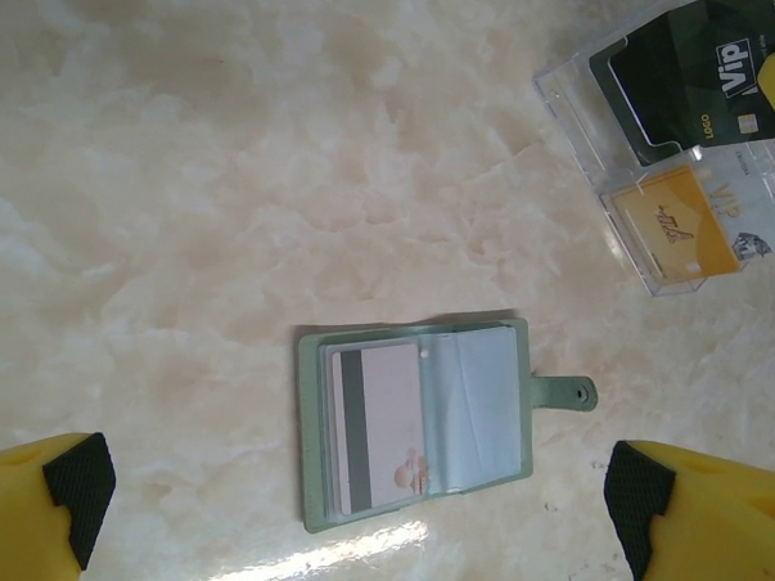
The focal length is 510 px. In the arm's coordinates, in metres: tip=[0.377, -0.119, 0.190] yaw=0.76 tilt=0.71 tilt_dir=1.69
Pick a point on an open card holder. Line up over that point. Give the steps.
Open card holder: at (486, 409)
Spot straight below the gripper: (196, 377)
Offset right in the picture ≈ 0.171 m
Offset up in the picture ≈ -0.026 m
Picture right, in the arm's axes = (cos(yaw), sin(yaw)) = (cos(0.76), sin(0.76)) = (0.725, 0.689)
Picture up, in the arm's axes = (-sin(yaw), cos(yaw)) = (-0.689, 0.725)
Move = offset right · picture right + offset up · picture up = 0.171 · (0.725, 0.689) + (-0.026) · (-0.689, 0.725) = (0.142, 0.099) m
Goal = tip + move = (0.377, -0.119) + (0.142, 0.099) = (0.519, -0.020) m
Distance to move = √(0.142² + 0.099²) = 0.173 m
Lined up before the move (within 0.02 m)? 0.173 ≥ 0.02, so no
